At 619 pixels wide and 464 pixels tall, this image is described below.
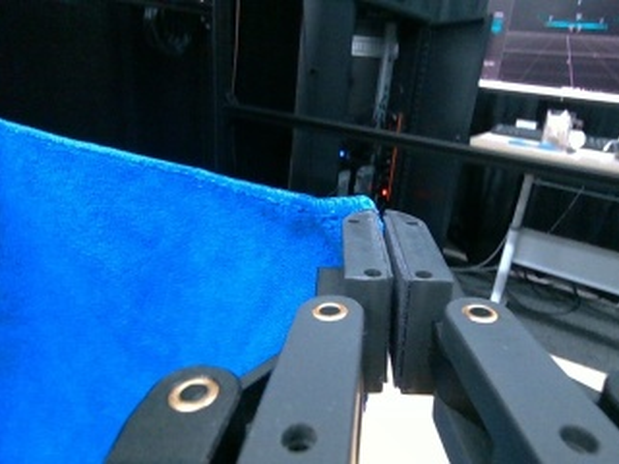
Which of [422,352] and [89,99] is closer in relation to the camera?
[422,352]

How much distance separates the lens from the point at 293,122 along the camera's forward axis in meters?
1.354

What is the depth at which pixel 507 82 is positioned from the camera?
4.528ft

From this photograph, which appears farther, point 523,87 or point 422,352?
point 523,87

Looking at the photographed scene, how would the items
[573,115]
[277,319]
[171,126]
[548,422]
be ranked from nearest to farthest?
[548,422] → [277,319] → [573,115] → [171,126]

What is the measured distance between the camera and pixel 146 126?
153.2 centimetres

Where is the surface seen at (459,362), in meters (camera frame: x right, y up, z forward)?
(0.023, -0.020, 0.064)

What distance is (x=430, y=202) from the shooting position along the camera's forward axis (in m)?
1.713

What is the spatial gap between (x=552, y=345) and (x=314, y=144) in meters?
1.174

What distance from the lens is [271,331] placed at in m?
0.156

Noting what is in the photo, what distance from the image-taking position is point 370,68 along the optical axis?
1942mm

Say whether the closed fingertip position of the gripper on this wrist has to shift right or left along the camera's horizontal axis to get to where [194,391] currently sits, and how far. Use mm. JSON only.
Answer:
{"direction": "left", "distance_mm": 34}

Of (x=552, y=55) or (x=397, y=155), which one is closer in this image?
(x=552, y=55)

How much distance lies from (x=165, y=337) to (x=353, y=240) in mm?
118

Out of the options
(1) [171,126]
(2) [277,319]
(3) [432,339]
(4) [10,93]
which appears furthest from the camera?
(1) [171,126]

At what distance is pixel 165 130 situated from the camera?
1.568 meters

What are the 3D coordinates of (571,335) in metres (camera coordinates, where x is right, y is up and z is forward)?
(1.015, -0.402, 1.538)

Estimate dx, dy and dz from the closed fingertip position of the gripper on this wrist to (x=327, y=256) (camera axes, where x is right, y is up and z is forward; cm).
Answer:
(-1.2, -0.1, 2.3)

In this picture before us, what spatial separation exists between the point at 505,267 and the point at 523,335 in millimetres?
1643

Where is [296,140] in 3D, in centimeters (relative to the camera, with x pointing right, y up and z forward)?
(-4.2, 33.2, 153.0)

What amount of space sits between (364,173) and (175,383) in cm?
200.6

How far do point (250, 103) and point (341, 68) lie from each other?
1.179ft

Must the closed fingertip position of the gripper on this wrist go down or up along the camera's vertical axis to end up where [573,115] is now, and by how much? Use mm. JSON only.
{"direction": "up", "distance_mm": 326}

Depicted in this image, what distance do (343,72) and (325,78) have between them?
7.2cm

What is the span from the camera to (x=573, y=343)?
1.498 meters

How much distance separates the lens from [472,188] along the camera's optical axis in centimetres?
190.6

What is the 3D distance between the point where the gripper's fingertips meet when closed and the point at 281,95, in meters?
1.457
